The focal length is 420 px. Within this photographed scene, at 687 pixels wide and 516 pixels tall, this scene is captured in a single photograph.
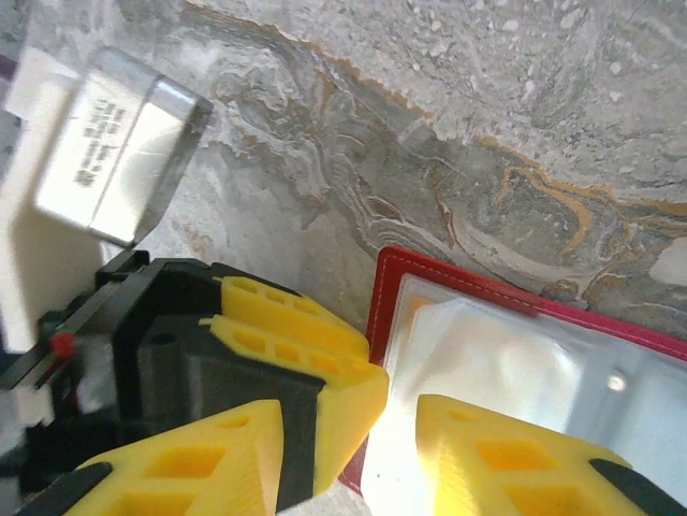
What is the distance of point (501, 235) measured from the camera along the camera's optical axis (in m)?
0.129

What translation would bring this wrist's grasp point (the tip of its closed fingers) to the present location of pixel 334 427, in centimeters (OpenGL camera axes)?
(-0.4, -1.0, -2.0)

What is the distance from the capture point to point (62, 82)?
94 millimetres

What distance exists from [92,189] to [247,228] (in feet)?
0.354

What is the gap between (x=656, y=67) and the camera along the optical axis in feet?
0.332

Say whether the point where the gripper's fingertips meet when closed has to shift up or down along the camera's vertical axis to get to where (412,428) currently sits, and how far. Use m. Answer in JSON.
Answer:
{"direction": "down", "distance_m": 0.024}

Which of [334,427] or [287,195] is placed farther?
[287,195]

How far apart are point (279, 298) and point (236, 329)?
0.045 m

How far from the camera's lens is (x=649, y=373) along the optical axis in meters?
0.106

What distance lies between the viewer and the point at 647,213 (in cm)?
10.5

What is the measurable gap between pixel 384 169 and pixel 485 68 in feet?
0.152

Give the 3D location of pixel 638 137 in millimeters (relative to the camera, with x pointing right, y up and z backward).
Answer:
(74, 31, -105)

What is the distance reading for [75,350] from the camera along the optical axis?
0.098 meters

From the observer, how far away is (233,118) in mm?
204

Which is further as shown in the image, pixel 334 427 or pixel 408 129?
pixel 408 129

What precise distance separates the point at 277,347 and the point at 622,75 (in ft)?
0.383

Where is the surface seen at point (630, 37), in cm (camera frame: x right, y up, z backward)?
(7.1, 5.5, -10.3)

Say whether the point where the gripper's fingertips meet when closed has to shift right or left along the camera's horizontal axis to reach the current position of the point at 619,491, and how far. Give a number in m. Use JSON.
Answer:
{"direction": "right", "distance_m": 0.036}

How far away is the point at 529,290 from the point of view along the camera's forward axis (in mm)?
126

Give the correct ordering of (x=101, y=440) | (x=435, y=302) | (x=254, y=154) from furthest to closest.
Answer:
1. (x=254, y=154)
2. (x=435, y=302)
3. (x=101, y=440)

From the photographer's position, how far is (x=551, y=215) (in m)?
0.120

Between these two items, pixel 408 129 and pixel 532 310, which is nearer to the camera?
pixel 532 310

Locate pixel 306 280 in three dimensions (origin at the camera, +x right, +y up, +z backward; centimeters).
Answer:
(-1.7, -0.9, -18.5)

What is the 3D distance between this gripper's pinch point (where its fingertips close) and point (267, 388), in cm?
2.4

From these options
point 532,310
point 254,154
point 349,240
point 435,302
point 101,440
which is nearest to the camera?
point 101,440

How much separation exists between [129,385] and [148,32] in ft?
0.729

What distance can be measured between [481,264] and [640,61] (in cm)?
6.7
